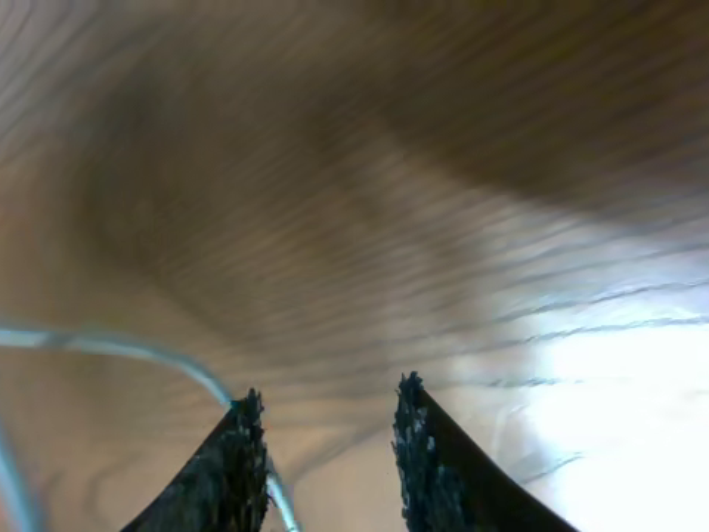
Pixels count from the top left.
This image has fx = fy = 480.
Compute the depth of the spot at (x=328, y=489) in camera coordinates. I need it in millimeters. ~210 millimeters
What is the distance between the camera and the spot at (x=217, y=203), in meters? ~0.197 meters
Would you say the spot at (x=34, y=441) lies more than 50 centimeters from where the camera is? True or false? False
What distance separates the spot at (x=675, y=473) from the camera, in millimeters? ~140 millimeters
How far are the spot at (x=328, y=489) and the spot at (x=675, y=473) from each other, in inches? ~5.1 inches
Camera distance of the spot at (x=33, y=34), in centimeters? ~22.9 centimeters
